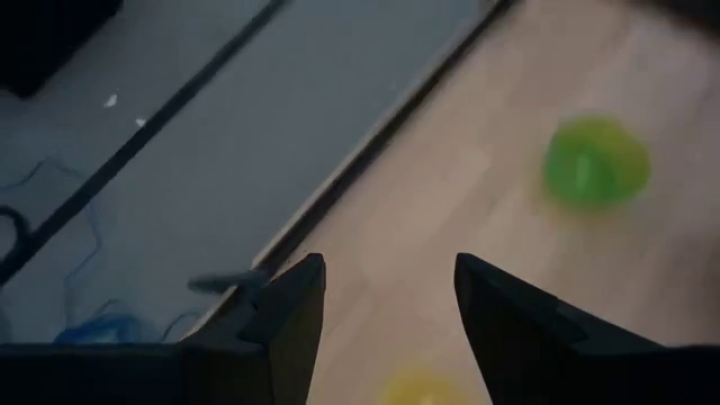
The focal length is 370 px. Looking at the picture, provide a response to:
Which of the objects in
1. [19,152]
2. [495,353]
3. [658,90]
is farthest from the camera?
[19,152]

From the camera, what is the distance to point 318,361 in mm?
431

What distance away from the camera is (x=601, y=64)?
533mm

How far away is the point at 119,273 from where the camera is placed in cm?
120.5

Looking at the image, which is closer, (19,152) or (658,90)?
(658,90)

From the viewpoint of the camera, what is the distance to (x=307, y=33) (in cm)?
146.3

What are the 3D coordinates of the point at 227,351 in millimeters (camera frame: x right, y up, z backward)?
(-17, -18, -45)

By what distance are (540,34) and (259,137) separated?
3.315 ft

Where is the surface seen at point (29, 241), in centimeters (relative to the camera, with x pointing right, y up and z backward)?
(-116.9, -12.5, -126.5)

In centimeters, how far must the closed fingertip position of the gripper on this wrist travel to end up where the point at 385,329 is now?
35.3

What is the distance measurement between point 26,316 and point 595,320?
1636mm

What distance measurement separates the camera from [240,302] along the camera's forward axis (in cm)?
44.7

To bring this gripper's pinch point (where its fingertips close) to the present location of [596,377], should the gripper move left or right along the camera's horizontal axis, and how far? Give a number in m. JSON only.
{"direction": "right", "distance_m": 0.025}

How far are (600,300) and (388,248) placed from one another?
0.26 meters

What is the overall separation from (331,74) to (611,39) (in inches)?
39.87

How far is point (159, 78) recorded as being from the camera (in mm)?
1448

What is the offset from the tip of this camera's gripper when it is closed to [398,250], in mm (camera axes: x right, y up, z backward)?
(36, -38, -356)

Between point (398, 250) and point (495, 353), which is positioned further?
point (398, 250)

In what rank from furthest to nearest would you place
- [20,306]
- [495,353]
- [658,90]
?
[20,306] > [658,90] > [495,353]

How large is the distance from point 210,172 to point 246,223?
24.4cm

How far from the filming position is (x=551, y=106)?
0.52 meters

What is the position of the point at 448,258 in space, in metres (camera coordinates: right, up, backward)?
(0.108, -0.066, -0.459)

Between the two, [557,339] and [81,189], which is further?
[81,189]

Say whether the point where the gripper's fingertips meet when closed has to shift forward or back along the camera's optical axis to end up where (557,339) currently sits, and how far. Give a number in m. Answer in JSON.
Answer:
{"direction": "back", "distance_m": 0.048}

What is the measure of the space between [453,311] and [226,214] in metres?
0.99

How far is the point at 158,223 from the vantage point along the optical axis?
4.109 ft

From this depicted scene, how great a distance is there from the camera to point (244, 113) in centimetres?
136.6
